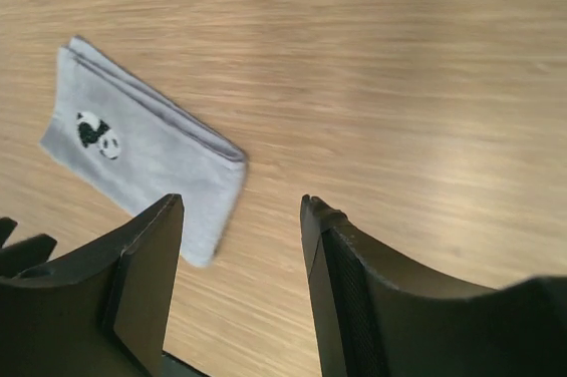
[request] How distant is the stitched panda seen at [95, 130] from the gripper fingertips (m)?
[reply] The stitched panda seen at [95, 130] is located 0.319 m from the end effector's fingertips.
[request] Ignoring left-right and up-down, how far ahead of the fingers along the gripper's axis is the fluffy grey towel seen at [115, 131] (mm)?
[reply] The forward distance from the fingertips along the approach axis to the fluffy grey towel seen at [115, 131] is 197 mm.
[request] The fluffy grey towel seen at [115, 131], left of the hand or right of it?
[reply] For alignment with the fluffy grey towel seen at [115, 131], the direction of travel is left.
